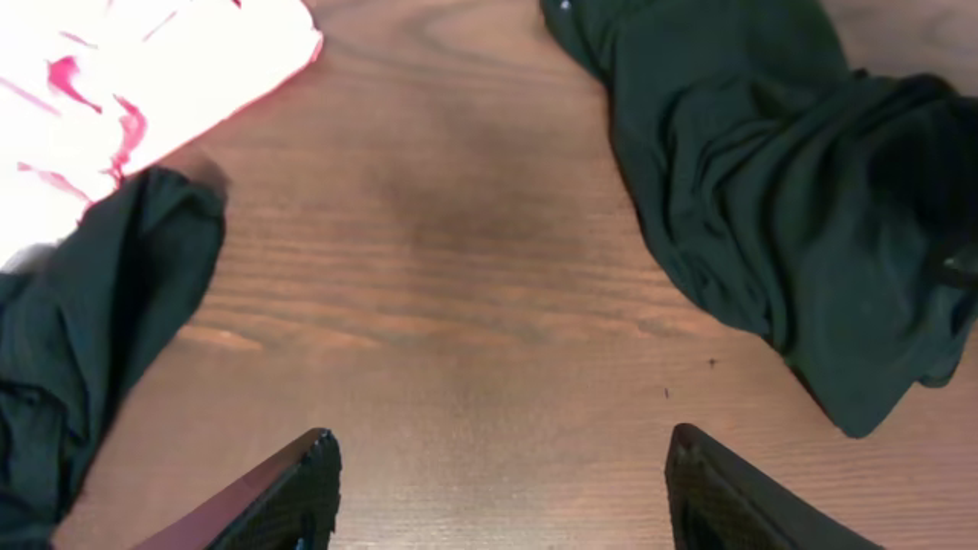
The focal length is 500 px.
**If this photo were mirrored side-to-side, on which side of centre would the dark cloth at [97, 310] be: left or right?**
right

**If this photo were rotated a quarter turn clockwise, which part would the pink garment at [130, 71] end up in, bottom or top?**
top

